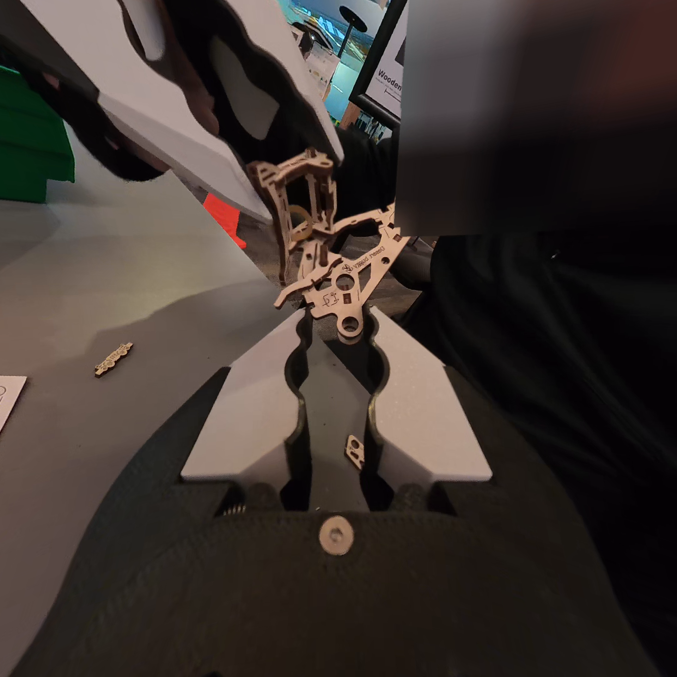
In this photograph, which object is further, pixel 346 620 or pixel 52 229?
pixel 52 229

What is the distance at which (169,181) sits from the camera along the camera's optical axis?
0.432m

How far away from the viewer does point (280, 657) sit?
3.7cm

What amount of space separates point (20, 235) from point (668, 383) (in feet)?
1.628

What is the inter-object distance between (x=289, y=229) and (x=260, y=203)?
20mm

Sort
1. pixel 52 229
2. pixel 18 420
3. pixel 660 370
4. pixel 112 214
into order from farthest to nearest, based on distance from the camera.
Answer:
pixel 112 214
pixel 52 229
pixel 660 370
pixel 18 420

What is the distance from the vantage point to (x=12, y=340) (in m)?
0.170

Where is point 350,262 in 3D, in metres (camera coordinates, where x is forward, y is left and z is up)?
(0.143, -0.006, 0.038)

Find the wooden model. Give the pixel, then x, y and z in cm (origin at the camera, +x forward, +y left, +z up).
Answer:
(331, 256), at (14.1, 0.3, 4.0)

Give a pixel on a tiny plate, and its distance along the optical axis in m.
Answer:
(354, 450), 0.232 m

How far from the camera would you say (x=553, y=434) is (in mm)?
236

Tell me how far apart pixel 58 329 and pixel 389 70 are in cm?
68.0

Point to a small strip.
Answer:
(114, 360)

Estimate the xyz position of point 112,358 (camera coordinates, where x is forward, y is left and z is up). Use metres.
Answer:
(0.188, 0.150, -0.013)

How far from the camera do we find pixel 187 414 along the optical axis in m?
0.076

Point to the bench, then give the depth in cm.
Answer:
[110,293], 23.0 cm

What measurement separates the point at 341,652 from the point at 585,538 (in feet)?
0.156

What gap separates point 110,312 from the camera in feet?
0.713

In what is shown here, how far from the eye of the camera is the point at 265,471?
0.065 meters

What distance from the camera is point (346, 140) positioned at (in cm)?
33.6

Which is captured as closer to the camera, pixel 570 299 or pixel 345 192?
pixel 570 299
